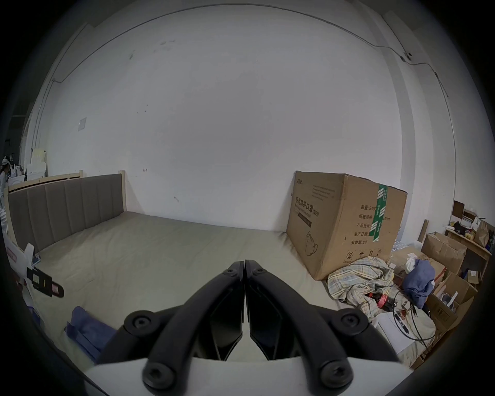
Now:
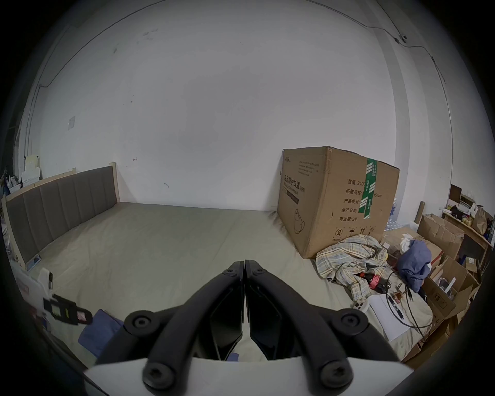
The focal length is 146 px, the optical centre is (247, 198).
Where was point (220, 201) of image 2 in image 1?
[230, 220]
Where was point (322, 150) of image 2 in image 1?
[339, 177]
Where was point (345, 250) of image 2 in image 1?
[356, 272]
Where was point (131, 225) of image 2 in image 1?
[139, 238]
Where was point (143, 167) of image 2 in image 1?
[153, 179]
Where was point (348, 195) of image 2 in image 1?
[361, 220]
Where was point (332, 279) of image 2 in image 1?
[343, 300]
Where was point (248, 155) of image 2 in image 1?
[260, 175]
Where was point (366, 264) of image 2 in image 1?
[374, 285]
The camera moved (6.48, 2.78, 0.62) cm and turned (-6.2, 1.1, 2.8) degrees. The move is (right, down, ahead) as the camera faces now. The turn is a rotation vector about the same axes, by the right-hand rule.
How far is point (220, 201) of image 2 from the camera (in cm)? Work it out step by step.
In image 1: (230, 220)
Lens distortion: small
Without the rotation = (230, 220) rotated by (6.2, -1.1, -2.8) degrees = (228, 205)
Disparity in x = 228 - 220 = 8 px, too small to triangulate
Depth by eye ≈ 115.6 cm
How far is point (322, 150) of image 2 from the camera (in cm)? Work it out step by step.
In image 1: (339, 177)
Lens distortion: too large to triangulate
Depth by eye ≈ 50.5 cm
